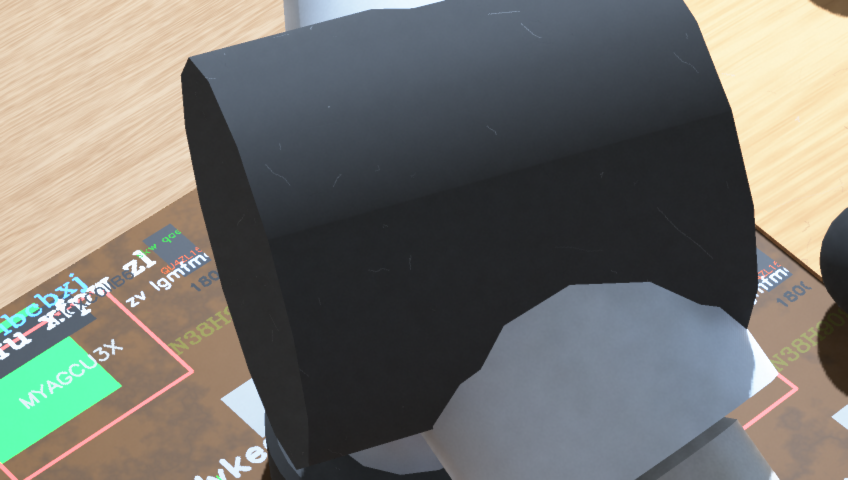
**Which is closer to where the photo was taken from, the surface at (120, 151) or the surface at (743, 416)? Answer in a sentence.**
Pretty sure it's the surface at (743, 416).

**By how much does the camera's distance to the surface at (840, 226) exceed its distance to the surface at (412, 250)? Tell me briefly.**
Around 60.5 centimetres, I think.

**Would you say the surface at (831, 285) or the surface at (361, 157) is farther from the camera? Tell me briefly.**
Looks like the surface at (831, 285).

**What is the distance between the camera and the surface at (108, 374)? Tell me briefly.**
Somewhere near 116.0 centimetres.

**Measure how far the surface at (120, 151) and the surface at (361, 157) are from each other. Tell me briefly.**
approx 174.3 centimetres

